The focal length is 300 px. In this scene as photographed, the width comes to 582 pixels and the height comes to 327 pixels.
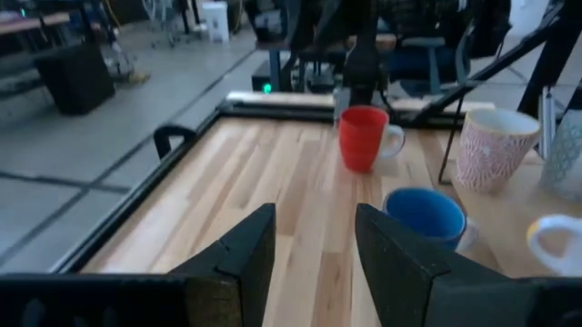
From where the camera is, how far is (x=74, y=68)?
283.7 centimetres

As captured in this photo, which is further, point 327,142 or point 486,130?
point 327,142

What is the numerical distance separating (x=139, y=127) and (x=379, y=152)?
2700 millimetres

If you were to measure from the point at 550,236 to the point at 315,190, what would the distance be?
0.323m

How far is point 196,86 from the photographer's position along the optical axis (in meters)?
3.594

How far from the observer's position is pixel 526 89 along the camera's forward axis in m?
0.621

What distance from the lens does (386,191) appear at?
0.519 m

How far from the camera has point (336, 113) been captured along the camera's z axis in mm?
717

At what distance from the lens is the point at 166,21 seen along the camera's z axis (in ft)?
17.566

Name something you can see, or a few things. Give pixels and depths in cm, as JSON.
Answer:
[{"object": "blue mug", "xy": [426, 216], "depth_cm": 36.6}, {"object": "red mug", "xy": [364, 136], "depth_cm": 50.6}]

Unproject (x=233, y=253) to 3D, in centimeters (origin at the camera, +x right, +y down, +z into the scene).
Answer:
(-1.4, 2.0, 6.7)

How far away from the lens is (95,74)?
10.173 ft

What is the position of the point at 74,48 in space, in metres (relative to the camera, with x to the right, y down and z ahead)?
(-2.197, -1.179, 2.923)

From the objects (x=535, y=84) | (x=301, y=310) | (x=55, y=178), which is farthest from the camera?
(x=55, y=178)

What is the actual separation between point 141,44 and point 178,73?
172.2cm

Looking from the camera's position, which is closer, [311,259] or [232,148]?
[311,259]

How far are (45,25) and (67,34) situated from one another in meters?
0.296

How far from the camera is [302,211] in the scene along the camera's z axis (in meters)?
0.484
